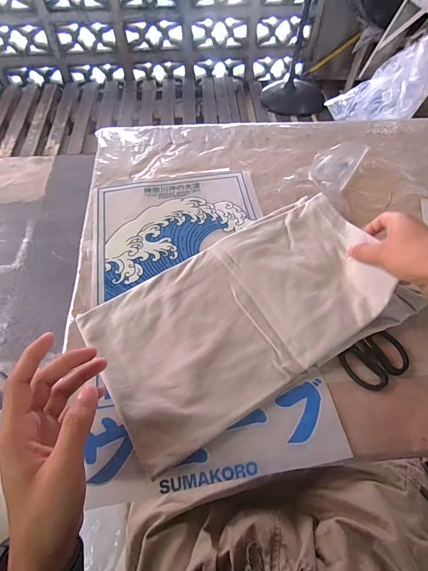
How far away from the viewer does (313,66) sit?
6.831 ft

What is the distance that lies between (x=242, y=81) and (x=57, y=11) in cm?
118.6

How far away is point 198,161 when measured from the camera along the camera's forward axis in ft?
1.745

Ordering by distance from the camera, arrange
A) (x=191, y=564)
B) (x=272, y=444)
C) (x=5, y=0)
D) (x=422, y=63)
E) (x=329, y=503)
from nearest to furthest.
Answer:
1. (x=272, y=444)
2. (x=191, y=564)
3. (x=329, y=503)
4. (x=422, y=63)
5. (x=5, y=0)

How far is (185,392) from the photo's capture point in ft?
1.058

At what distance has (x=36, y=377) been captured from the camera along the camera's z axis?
0.261m

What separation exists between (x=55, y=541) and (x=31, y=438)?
0.226ft

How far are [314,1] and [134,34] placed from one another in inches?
43.54

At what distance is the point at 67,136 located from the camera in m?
1.914

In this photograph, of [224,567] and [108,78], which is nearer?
[224,567]

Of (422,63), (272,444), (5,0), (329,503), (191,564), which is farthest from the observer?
(5,0)

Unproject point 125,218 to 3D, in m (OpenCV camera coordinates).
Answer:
(-0.130, -0.097, 0.467)

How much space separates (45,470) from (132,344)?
0.512 feet

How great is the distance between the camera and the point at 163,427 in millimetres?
304

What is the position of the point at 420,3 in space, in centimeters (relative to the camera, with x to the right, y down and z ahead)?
(73.4, -100.2, 113.4)

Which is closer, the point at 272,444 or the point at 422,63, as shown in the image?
the point at 272,444

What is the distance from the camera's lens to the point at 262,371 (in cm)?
33.7

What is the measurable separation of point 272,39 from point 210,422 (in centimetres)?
256.1

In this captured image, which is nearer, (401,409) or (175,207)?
(401,409)

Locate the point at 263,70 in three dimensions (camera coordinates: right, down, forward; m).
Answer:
(0.351, -1.522, 2.267)

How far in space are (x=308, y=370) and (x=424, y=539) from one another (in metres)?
0.355

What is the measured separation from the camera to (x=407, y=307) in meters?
0.379

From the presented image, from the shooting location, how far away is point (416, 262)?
30.0 cm
